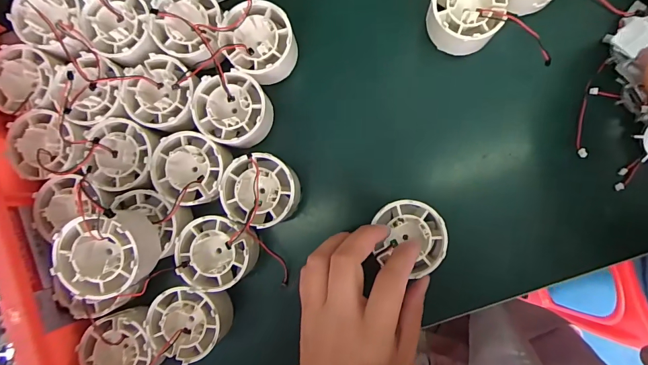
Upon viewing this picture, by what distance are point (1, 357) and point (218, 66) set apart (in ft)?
0.916

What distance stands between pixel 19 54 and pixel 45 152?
0.083 meters

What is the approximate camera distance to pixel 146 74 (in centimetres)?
28.0

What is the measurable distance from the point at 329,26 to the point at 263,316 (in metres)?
0.242

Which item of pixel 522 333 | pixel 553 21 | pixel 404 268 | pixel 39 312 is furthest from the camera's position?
pixel 522 333

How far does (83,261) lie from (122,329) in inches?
2.72

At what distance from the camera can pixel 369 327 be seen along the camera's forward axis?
0.697 feet

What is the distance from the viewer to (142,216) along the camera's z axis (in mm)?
267

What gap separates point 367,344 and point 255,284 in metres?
0.126

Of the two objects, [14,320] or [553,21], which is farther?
[553,21]

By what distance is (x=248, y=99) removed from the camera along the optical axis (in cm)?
27.3

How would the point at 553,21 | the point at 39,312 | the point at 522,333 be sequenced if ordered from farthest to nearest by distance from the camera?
the point at 522,333 → the point at 553,21 → the point at 39,312

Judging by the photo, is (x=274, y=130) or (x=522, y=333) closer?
(x=274, y=130)

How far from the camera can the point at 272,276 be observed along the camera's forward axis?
31.3 centimetres

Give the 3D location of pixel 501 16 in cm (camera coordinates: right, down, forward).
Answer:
(12.1, -11.2, 25.4)

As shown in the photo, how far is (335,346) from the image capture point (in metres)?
0.218

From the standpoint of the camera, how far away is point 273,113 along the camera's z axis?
30.1 cm

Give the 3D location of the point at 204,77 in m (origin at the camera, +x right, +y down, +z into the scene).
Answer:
(-0.084, -0.074, 0.272)

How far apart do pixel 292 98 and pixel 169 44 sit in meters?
0.096

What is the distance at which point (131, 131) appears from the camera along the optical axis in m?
0.283

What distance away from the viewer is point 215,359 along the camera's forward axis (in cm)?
30.9

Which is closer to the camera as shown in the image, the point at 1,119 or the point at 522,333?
the point at 1,119

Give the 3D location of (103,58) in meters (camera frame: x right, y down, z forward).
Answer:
(-0.158, -0.089, 0.282)
